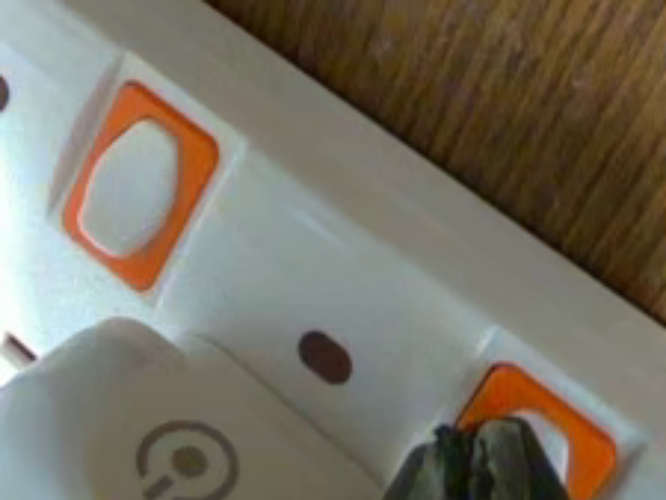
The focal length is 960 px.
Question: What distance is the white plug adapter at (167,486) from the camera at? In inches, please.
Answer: 3.6

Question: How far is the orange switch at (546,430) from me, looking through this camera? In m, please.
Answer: 0.097

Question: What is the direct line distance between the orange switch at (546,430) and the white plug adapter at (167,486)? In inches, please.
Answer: 1.4

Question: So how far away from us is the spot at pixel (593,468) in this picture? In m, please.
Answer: 0.095

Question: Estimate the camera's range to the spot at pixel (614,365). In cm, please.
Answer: 9.8

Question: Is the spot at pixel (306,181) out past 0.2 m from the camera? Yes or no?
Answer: No

